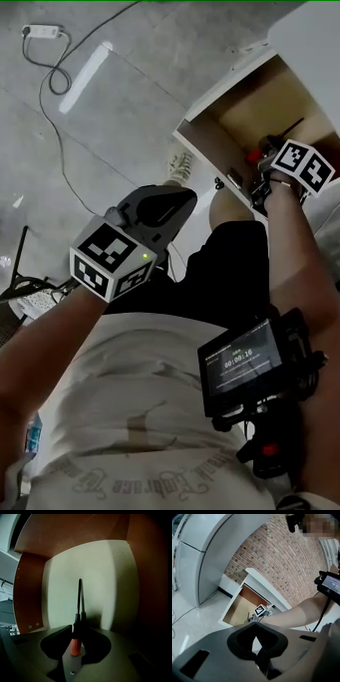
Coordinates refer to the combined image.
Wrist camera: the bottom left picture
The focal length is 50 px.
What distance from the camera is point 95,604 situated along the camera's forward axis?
0.294 feet

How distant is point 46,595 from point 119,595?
18.6cm

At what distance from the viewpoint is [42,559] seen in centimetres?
12.6

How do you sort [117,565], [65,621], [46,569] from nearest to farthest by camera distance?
[117,565], [65,621], [46,569]

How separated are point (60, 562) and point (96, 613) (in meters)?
0.159

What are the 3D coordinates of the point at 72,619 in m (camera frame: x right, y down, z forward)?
(-0.024, 0.048, 0.105)

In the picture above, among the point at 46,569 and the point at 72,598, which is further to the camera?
the point at 46,569

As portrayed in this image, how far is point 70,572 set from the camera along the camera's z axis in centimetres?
10.7

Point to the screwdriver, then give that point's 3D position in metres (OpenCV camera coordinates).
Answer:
(76, 633), at (-0.014, 0.074, 0.091)

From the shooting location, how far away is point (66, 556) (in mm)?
113

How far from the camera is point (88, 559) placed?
0.305 feet

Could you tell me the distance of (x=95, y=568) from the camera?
0.089 metres

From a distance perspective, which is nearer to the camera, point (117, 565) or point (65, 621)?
point (117, 565)

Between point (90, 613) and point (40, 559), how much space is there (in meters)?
0.245

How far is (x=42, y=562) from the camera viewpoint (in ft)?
0.437

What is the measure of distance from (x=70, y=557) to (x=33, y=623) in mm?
246

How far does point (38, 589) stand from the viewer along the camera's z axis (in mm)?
138

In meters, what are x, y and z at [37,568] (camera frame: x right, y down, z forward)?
(-0.161, -0.110, 0.121)
